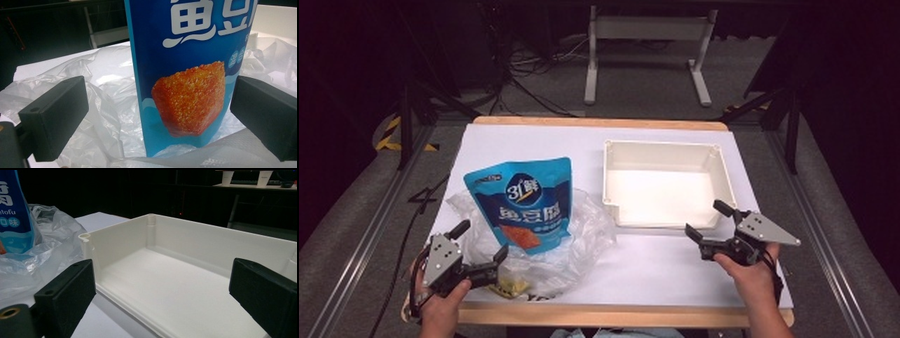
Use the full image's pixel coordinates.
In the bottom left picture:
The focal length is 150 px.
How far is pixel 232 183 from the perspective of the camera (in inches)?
50.54

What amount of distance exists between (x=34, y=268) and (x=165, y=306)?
200 mm

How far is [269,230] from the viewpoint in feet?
4.42

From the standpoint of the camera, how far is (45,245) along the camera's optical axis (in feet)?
0.80

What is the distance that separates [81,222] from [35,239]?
30.2 centimetres

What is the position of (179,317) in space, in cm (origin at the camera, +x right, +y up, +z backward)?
(4.3, -8.7, -20.7)

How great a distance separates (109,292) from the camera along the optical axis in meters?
0.22

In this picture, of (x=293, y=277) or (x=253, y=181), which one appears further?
(x=253, y=181)

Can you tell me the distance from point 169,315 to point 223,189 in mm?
1097

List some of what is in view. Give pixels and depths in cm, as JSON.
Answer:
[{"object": "tray", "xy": [182, 240], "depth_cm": 33.3}]

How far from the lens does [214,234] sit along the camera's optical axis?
0.938 ft

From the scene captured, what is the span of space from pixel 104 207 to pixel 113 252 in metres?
1.25

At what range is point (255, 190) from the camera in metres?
0.90

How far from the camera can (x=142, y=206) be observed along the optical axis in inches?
66.33

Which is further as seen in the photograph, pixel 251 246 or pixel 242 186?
pixel 242 186

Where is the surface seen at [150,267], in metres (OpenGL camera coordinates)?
(0.005, -0.027, -0.311)

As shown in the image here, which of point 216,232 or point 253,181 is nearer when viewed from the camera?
point 216,232

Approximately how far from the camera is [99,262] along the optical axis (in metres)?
0.29
